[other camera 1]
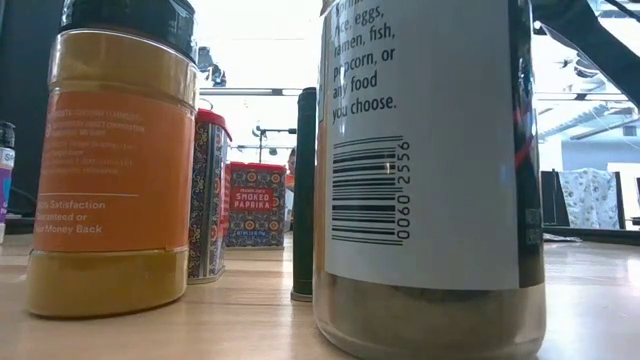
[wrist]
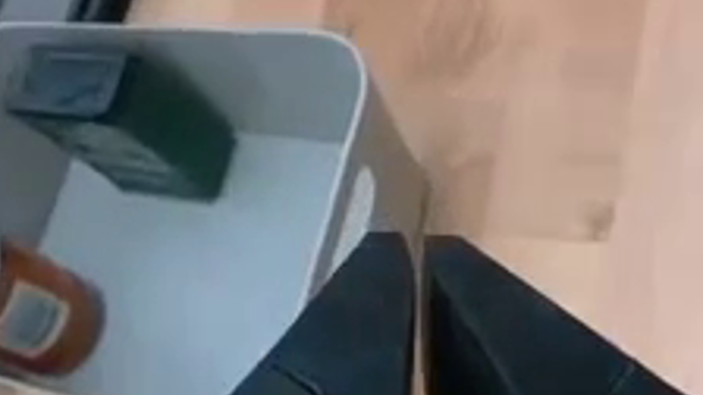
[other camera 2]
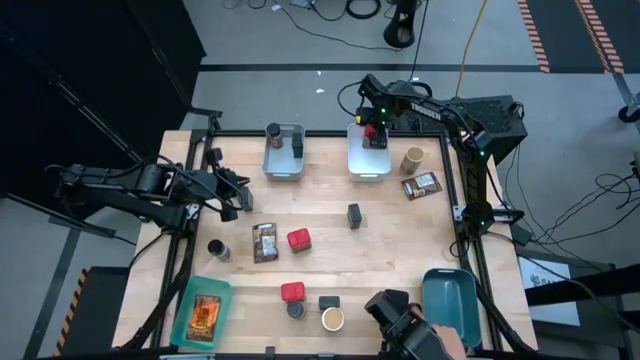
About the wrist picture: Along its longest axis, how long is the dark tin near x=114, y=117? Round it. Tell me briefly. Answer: I'd guess 9 centimetres.
